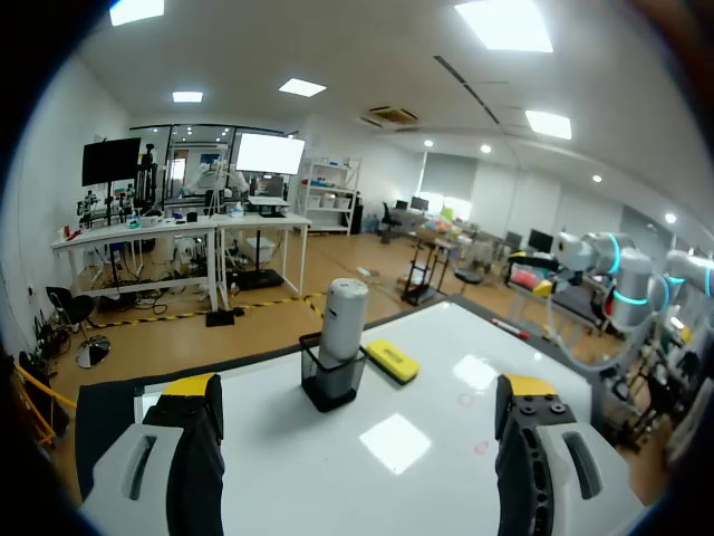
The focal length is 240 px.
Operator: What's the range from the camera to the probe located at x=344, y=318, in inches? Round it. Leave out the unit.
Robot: 11
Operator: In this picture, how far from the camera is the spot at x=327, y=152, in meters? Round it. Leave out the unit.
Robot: 4.48
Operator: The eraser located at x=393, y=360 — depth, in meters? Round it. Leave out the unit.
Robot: 0.42
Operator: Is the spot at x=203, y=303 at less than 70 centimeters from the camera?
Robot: No
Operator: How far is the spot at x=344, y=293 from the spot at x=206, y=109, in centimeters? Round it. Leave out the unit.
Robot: 568
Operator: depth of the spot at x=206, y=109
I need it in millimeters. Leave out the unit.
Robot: 3243
